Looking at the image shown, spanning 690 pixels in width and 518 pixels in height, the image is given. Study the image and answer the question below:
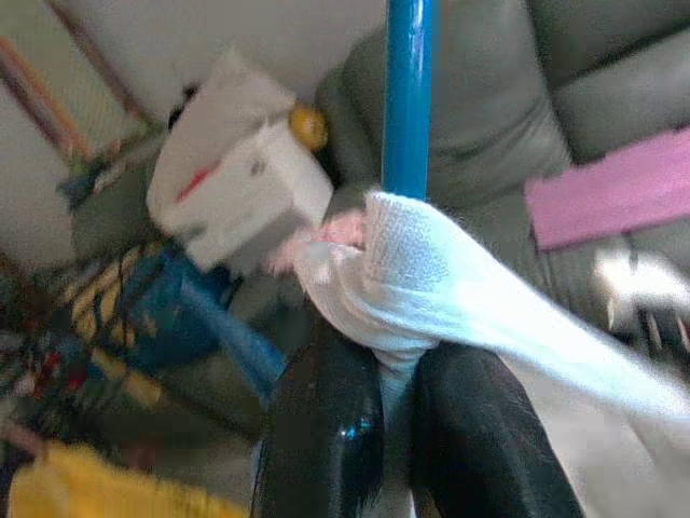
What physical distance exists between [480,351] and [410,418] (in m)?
0.016

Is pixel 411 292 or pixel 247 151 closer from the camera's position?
pixel 411 292

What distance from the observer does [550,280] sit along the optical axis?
0.930 meters

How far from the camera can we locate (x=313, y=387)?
6.1 cm

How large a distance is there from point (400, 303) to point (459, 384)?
0.046 ft

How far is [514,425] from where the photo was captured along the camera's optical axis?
0.059m

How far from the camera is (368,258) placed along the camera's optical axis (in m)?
0.068

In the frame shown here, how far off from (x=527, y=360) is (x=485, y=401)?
0.074ft

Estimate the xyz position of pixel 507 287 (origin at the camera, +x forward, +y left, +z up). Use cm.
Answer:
(7.6, -2.7, -0.5)

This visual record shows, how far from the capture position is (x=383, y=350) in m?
0.067

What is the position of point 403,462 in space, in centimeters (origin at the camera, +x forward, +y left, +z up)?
(7.2, -0.9, -3.3)

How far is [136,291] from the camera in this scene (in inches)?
30.00

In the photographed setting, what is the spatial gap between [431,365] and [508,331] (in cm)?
1.7

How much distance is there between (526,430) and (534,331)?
23 mm

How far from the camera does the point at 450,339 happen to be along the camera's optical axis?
0.222 feet

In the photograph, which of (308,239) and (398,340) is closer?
(398,340)

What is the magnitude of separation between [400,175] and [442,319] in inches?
1.03

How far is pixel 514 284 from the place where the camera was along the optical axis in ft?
0.257

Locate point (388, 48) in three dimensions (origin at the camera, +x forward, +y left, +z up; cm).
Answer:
(7.2, -0.7, 3.5)

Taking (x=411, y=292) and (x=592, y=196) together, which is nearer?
(x=411, y=292)

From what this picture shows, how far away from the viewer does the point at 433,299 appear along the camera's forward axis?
6.7 centimetres
